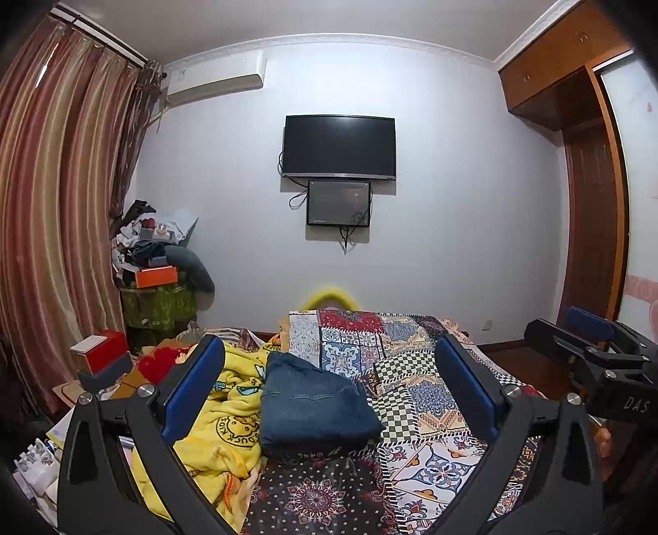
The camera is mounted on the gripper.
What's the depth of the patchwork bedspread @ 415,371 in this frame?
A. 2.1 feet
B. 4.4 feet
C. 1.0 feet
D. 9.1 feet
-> A
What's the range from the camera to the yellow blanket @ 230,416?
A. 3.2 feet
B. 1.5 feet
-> B
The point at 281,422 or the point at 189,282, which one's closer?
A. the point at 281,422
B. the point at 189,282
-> A
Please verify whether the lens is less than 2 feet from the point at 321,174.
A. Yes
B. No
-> B
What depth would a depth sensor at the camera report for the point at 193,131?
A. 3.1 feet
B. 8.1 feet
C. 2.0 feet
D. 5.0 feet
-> D
